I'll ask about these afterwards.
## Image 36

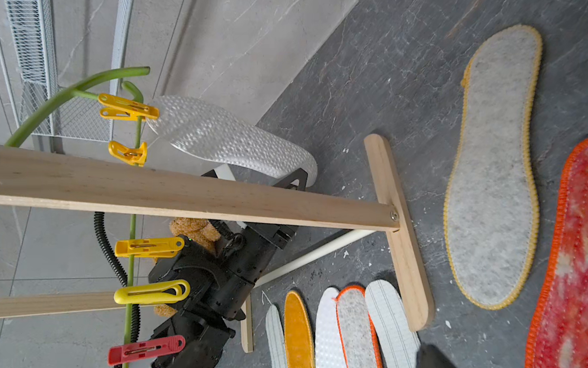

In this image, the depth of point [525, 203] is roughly 22.5 centimetres.
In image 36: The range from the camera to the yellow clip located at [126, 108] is 33.6 centimetres.
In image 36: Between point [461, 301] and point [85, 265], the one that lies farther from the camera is point [85, 265].
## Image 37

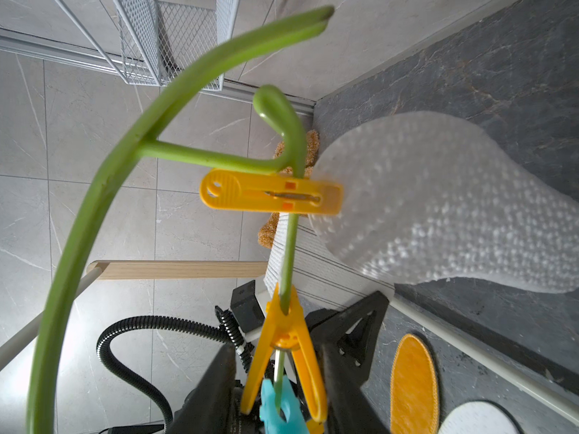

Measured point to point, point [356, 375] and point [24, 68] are 87.9 centimetres apart.
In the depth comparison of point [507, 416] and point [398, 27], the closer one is point [507, 416].
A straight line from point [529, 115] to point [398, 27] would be 21.2 centimetres long.
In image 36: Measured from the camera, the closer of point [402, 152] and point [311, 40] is point [402, 152].
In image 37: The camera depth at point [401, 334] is 37.9 centimetres.
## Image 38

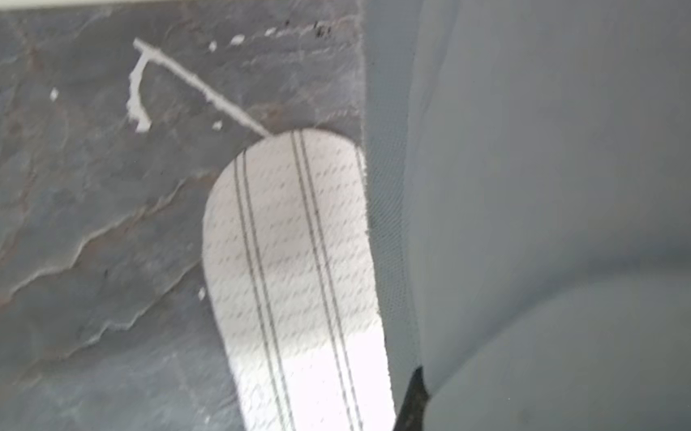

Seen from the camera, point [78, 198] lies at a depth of 17.2 centimetres.
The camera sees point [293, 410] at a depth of 17.3 centimetres.
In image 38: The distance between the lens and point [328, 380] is 17.3 centimetres.
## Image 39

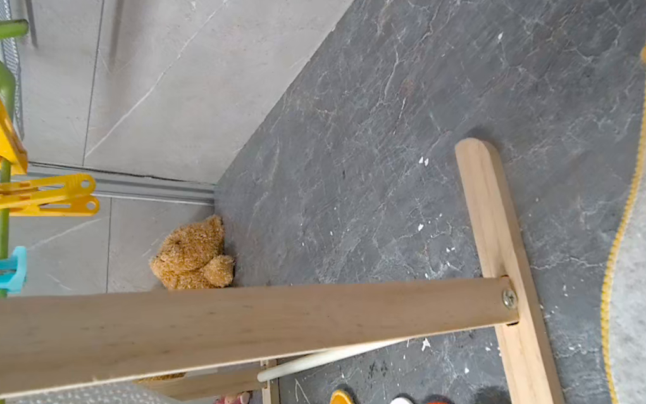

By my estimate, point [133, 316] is 16.0 centimetres from the camera.
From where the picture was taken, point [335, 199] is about 48.6 centimetres away.
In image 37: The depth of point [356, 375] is 23.4 centimetres.
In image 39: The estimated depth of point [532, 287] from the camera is 24.6 centimetres.
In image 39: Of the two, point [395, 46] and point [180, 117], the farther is point [180, 117].
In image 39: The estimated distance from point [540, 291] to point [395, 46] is 25.7 centimetres.
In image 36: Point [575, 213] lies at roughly 19.8 centimetres from the camera.
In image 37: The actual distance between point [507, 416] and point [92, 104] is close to 91.5 centimetres.
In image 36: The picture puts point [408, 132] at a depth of 34.4 centimetres.
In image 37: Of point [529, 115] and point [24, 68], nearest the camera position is point [529, 115].
